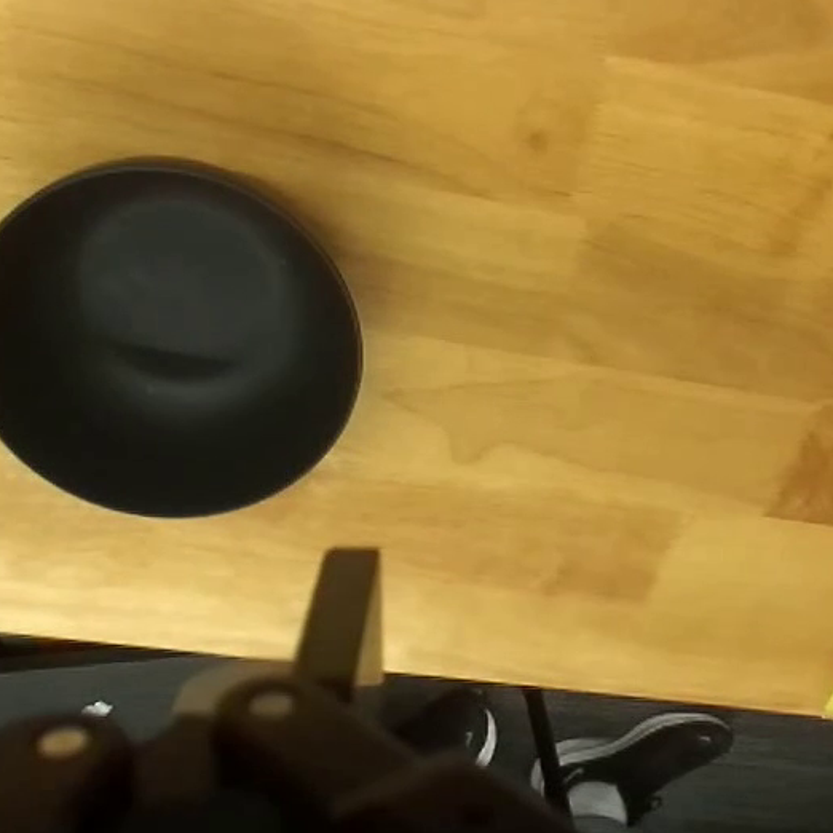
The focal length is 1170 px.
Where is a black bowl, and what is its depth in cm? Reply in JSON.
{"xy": [163, 361], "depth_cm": 57.4}
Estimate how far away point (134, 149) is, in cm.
52.5
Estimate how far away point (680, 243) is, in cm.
57.6
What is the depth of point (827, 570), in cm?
70.4
